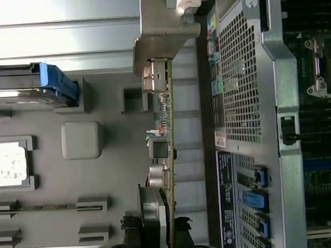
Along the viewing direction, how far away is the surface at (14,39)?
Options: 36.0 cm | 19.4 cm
36.0 cm

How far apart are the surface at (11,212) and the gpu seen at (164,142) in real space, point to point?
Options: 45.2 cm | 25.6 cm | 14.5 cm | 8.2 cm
25.6 cm

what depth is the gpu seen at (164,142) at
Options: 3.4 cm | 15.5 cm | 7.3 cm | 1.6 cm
15.5 cm

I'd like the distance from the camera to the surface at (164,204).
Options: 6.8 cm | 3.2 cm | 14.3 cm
14.3 cm

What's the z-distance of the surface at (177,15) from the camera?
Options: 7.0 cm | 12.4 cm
12.4 cm

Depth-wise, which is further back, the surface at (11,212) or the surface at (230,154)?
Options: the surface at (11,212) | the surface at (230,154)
the surface at (230,154)

